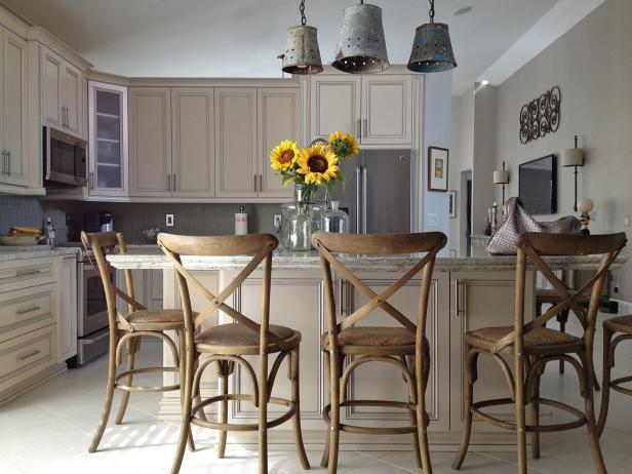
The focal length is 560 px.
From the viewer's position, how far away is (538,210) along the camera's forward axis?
8242 mm

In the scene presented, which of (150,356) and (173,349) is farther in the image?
(150,356)

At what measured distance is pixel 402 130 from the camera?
5176mm

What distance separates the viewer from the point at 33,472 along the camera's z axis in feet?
7.50

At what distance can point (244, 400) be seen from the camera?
7.97 feet

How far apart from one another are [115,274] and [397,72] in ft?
10.2

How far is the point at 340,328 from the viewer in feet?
6.36

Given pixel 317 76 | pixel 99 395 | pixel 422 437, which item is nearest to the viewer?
pixel 422 437

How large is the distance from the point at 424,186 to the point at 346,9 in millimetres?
2911

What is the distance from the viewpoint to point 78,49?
18.5 feet

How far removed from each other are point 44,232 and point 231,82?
2153 millimetres

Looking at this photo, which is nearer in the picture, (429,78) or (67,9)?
(67,9)

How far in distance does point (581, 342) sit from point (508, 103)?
8.23 m

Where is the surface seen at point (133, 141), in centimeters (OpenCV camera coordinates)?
(-173, -91, 536)

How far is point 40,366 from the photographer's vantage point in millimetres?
3566

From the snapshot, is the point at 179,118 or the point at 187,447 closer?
the point at 187,447

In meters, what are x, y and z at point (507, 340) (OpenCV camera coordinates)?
(0.68, 0.37, 2.01)

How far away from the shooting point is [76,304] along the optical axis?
4.07m

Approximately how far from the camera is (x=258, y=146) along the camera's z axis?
17.7 ft

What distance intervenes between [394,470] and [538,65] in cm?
750

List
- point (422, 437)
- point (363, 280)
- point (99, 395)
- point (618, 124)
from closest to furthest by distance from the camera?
1. point (422, 437)
2. point (363, 280)
3. point (99, 395)
4. point (618, 124)

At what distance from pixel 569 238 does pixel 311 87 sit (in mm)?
3665

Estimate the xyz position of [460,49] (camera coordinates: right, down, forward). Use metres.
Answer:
(1.94, -2.52, 7.57)
